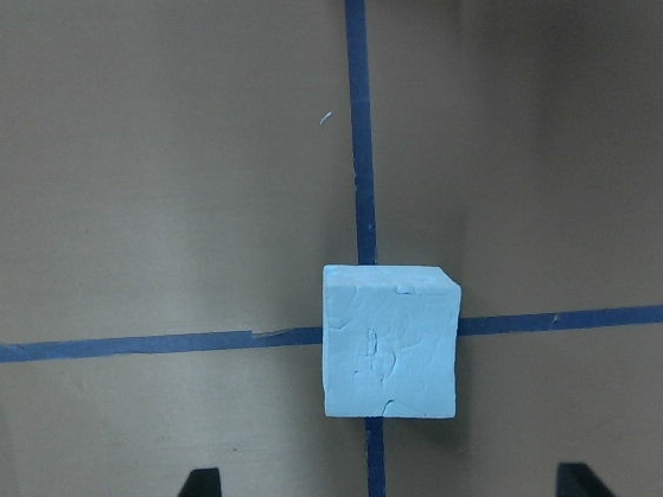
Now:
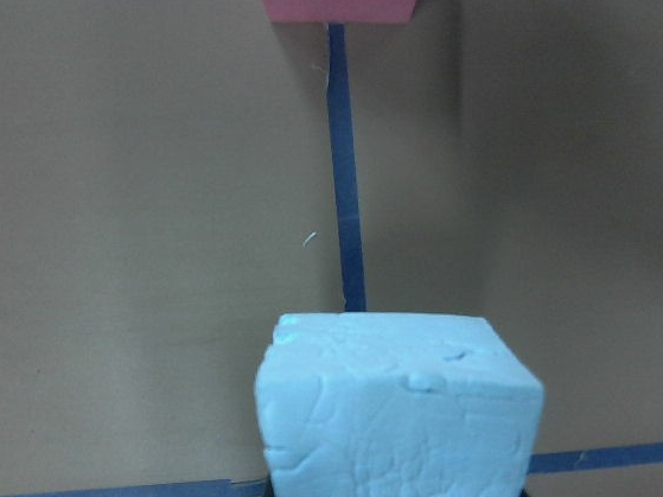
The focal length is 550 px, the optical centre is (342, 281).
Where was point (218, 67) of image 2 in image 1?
out of view
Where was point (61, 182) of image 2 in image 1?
out of view
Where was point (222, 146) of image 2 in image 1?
out of view
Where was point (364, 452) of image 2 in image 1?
moved
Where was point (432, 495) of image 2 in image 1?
moved
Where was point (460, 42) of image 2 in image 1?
out of view
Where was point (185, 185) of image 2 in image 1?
out of view
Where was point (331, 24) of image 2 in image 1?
out of view
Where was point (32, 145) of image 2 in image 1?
out of view
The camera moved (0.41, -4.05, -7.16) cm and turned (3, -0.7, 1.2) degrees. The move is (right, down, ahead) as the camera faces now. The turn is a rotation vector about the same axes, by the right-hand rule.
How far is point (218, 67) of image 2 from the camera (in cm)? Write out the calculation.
Match in image 1: out of view, so can't triangulate
Estimated depth ≈ 23.3 cm
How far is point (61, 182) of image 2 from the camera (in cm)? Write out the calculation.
Match in image 1: out of view, so can't triangulate
Estimated depth ≈ 23.9 cm
